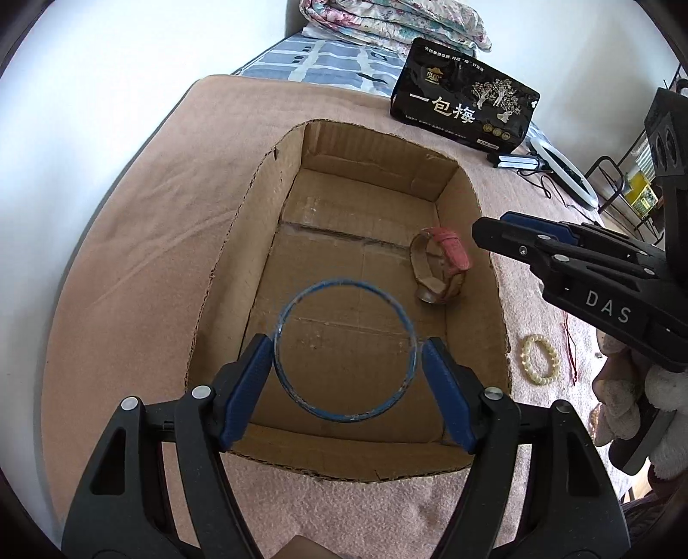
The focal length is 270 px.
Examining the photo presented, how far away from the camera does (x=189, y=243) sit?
19.8cm

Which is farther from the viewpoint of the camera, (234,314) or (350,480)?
(234,314)

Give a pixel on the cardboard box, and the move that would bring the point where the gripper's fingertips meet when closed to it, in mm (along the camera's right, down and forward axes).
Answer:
[241, 241], offset (-64, -53, 26)

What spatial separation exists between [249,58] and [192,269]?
25.68 inches

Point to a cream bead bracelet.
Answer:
[540,359]

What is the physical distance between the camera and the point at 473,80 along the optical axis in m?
0.291

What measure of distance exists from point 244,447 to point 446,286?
0.172 meters

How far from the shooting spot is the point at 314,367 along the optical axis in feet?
0.555

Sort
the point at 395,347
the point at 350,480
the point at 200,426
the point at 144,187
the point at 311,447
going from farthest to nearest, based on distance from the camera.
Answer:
the point at 144,187, the point at 395,347, the point at 311,447, the point at 350,480, the point at 200,426

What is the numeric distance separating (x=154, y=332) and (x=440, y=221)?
277 millimetres

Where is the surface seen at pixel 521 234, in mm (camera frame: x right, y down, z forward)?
(93, -20, 117)

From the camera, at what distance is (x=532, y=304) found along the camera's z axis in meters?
0.241

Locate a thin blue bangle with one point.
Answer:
(345, 351)

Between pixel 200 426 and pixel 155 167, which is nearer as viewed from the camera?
pixel 200 426

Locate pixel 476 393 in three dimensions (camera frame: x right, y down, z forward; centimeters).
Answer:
(4.2, 3.9, 7.1)

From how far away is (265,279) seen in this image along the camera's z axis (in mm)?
195

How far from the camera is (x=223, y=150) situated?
26.4 cm

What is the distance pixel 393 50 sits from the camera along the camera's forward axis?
0.735 metres

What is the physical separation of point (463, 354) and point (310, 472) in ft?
0.449

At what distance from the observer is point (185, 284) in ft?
0.594
